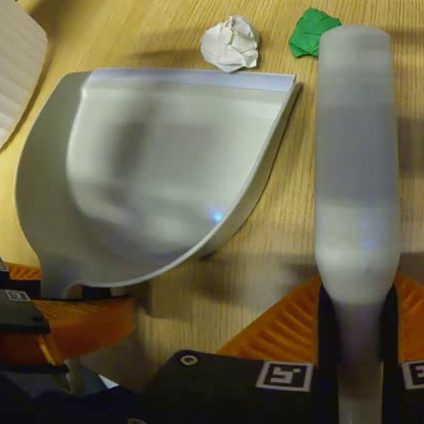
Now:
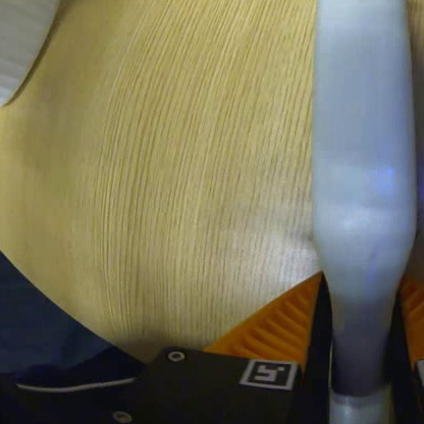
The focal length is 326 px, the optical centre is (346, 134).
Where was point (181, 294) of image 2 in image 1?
hidden
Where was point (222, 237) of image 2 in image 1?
hidden
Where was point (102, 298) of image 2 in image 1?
hidden
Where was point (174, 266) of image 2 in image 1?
hidden
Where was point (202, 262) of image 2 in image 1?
hidden
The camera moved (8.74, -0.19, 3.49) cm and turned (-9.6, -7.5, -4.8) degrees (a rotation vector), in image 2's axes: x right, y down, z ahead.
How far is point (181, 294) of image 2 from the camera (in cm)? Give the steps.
Same point in image 1: hidden, so can't triangulate
Depth by eye ≈ 15.5 cm
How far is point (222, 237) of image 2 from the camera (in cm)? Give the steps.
Same point in image 1: hidden, so can't triangulate
Depth by eye ≈ 15.6 cm
